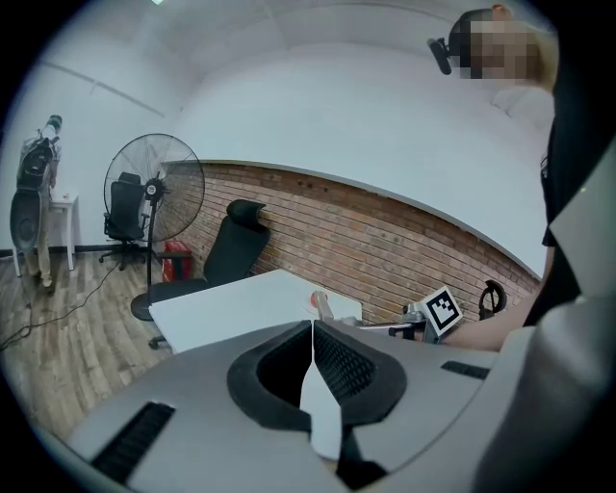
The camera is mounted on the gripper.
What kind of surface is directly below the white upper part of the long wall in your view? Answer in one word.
Brick
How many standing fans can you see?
One fan
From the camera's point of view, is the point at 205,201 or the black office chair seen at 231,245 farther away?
The point at 205,201.
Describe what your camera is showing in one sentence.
A wide-angle view over a gripper shows a room with a white table, black chairs, a standing fan, a brick and white wall, and two people, one close by on the right and one far off on the left.
